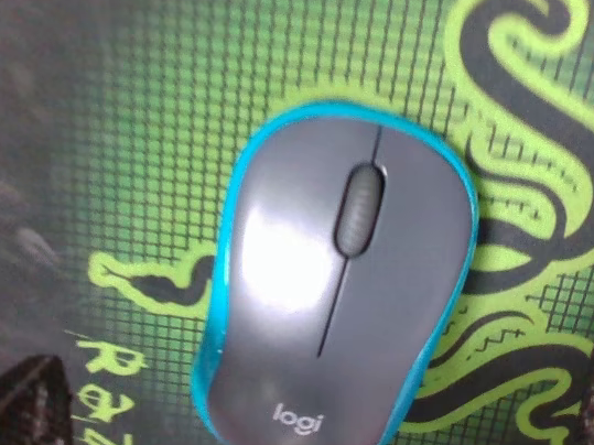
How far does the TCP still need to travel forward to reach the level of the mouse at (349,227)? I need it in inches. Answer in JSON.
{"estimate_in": 1.4}
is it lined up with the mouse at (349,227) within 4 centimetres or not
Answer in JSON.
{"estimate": true}
